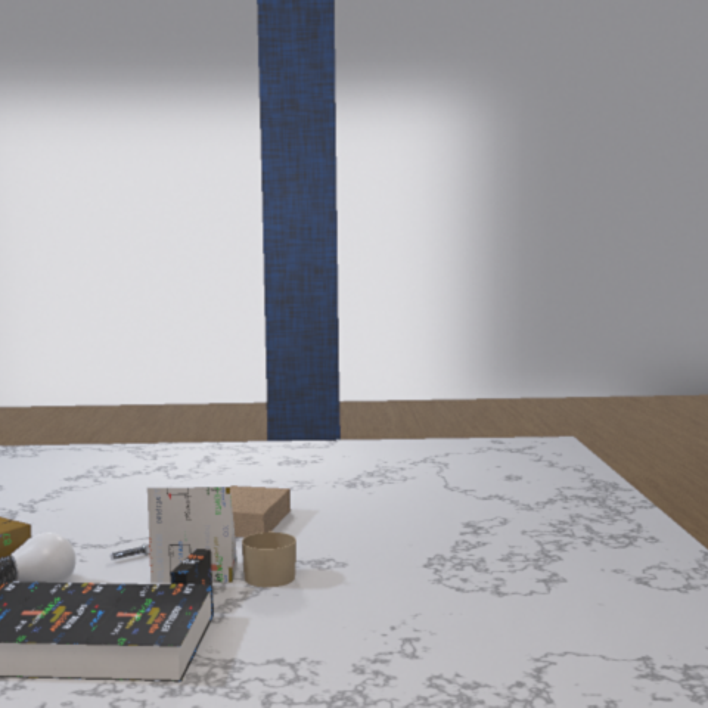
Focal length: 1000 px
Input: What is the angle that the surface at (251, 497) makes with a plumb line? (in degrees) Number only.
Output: 90
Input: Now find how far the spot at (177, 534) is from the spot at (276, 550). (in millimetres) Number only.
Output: 98
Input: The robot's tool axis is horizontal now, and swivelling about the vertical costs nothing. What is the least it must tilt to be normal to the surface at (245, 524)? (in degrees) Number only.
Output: 0
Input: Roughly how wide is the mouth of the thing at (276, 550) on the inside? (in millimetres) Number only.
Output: 51
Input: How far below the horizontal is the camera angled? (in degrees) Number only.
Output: 8
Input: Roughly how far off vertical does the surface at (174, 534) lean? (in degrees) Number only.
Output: 0
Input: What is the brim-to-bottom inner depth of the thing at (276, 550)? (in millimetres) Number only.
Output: 35
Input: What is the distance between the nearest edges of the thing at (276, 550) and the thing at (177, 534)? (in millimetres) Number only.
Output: 9
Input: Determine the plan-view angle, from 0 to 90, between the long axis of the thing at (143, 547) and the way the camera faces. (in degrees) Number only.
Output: 53
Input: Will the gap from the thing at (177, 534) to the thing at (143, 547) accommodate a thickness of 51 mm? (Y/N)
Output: N
